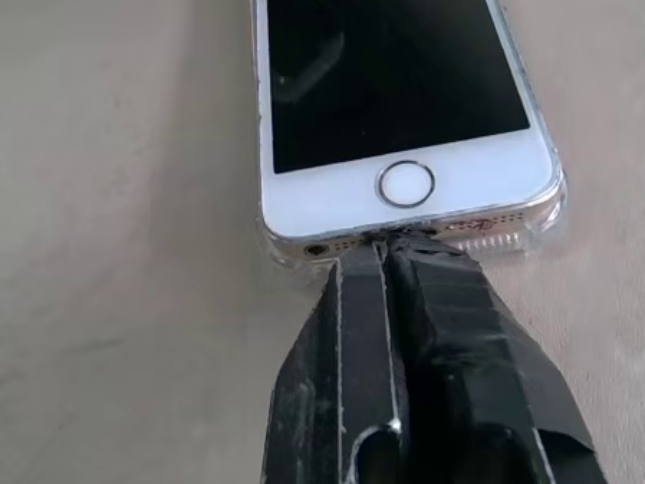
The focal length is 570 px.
From where the picture was taken, the surface at (x=345, y=287) is about 7.4 cm away.
From the look of it, the surface at (x=211, y=474) is 10.2 cm from the camera.
Measured from the camera, the closer of the surface at (x=75, y=236) and the surface at (x=457, y=282) is the surface at (x=457, y=282).
Between the surface at (x=328, y=164) and the surface at (x=16, y=168), the one that lies farther from the camera is the surface at (x=16, y=168).
